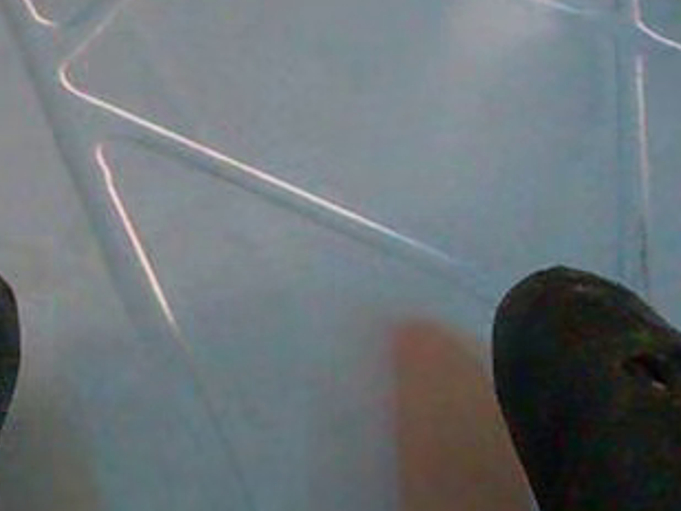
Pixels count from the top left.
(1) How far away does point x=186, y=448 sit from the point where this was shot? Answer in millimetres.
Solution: 106 millimetres
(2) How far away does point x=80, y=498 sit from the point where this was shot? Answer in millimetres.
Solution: 97 millimetres
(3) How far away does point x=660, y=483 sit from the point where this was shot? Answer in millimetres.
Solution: 74 millimetres
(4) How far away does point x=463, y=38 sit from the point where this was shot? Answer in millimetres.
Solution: 196 millimetres
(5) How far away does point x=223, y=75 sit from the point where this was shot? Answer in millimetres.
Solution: 165 millimetres
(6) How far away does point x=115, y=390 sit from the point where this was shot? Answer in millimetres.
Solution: 109 millimetres
